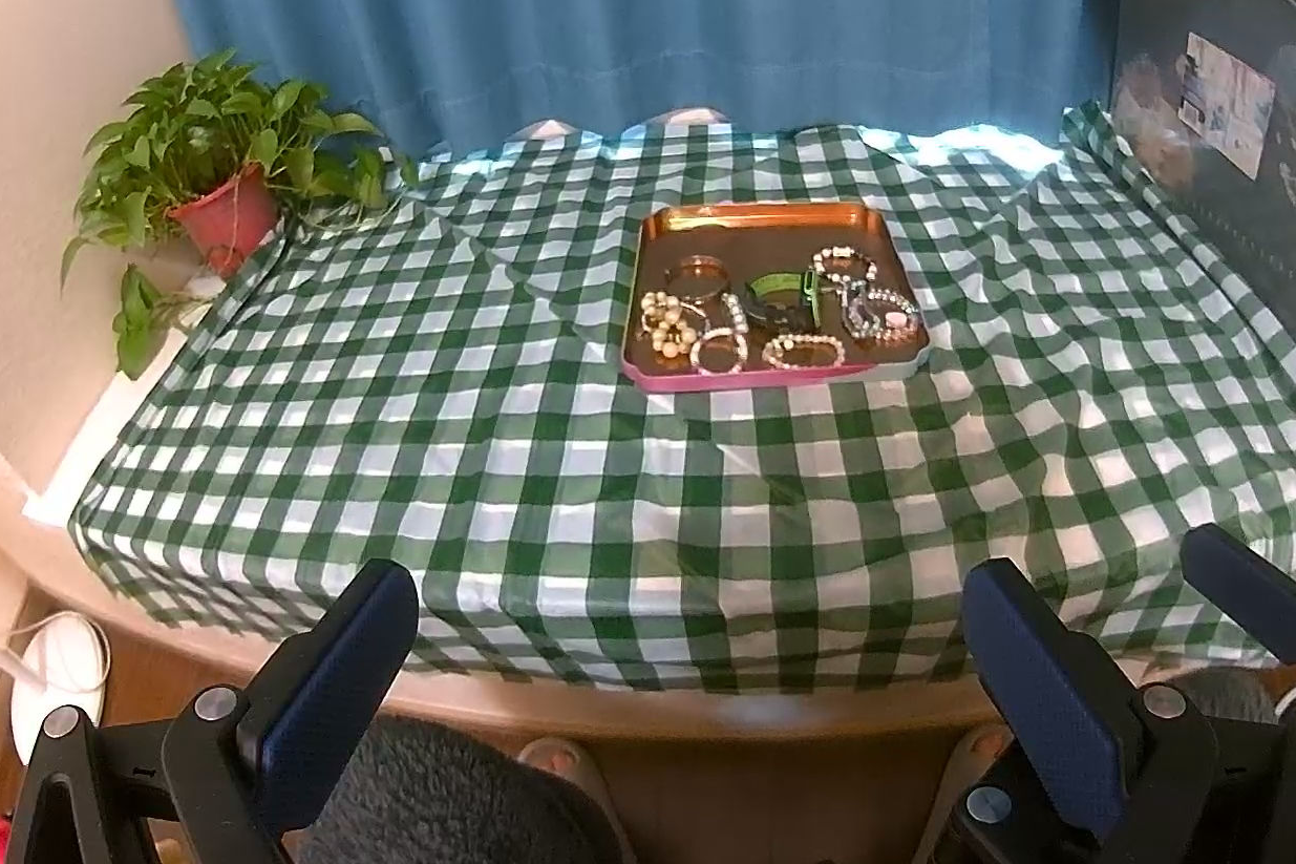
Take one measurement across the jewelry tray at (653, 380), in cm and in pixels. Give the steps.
True size ≈ 25.7 cm
Opposite edges: (633, 300), (912, 290)
Size in pixels = √((912 - 633)² + (300 - 290)²) = 279 px
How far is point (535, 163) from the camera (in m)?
0.823
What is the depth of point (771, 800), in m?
0.691
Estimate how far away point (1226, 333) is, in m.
0.475
